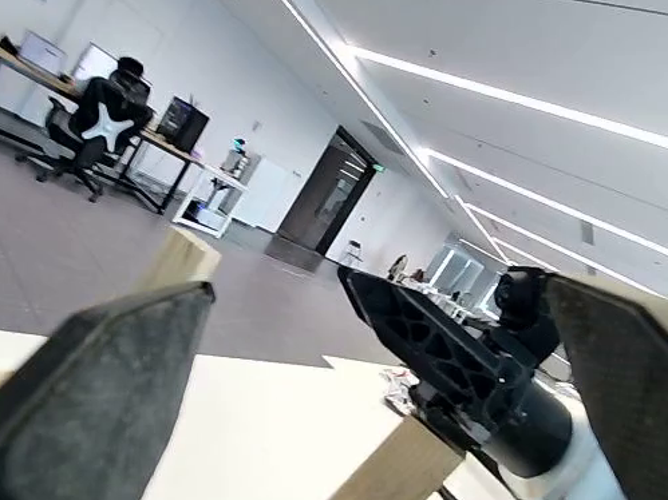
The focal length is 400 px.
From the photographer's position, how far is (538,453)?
19.2 cm

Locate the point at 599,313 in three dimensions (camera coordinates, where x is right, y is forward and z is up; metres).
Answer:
(0.049, 0.071, -0.012)

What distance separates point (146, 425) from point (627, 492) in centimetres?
8.0

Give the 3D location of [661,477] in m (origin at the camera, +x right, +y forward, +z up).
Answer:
(0.047, 0.053, -0.033)

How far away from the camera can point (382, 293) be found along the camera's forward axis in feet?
0.58

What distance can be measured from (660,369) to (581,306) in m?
0.02

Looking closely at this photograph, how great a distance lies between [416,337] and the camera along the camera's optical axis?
0.566 ft

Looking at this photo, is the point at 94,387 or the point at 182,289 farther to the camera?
the point at 182,289

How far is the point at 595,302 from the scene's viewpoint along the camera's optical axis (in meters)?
0.07

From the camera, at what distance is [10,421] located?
4.4cm

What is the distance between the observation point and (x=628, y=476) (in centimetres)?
6.1

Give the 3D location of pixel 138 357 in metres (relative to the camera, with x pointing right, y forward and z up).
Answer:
(-0.031, 0.066, -0.017)

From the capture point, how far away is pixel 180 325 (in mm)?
82

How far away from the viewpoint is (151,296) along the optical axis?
0.248 ft

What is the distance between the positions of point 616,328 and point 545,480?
0.593 ft

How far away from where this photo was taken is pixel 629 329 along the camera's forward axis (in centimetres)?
6.2

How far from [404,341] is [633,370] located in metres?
0.12
